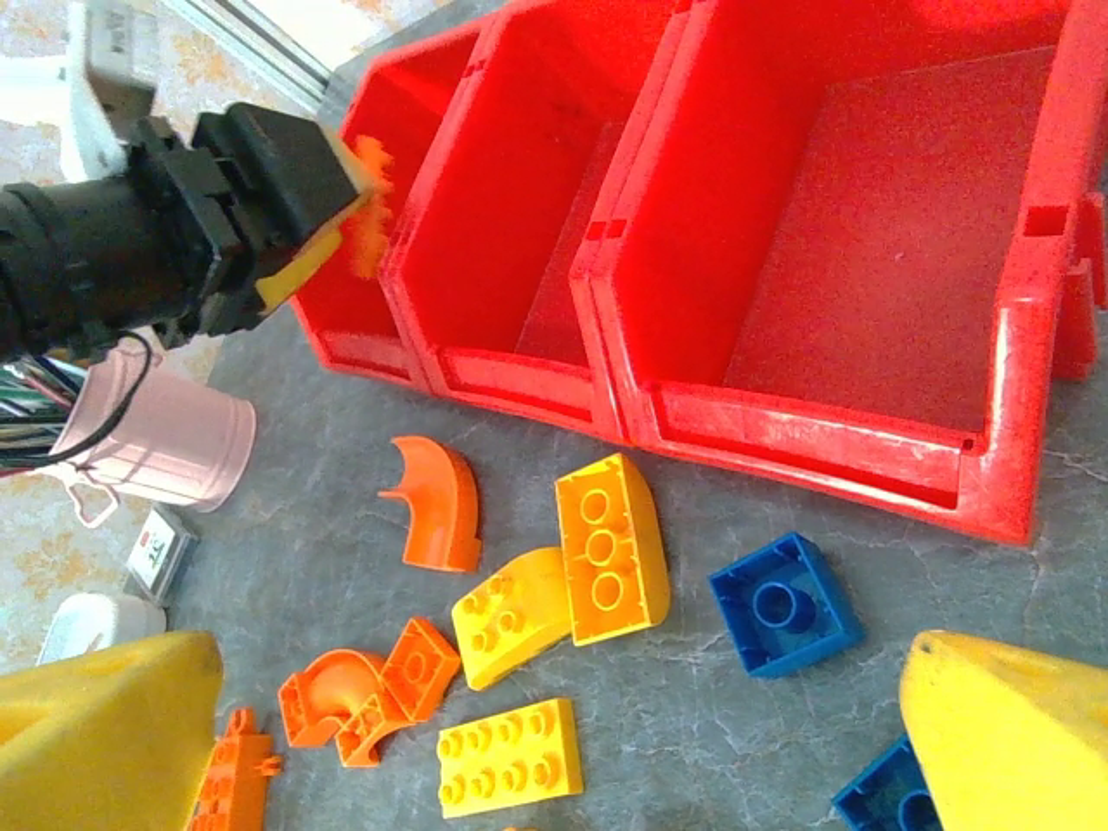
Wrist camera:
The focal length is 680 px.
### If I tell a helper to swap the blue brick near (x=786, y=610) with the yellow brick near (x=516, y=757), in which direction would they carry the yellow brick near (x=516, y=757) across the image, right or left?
Right

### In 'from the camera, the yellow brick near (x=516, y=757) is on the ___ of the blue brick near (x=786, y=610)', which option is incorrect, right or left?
Right

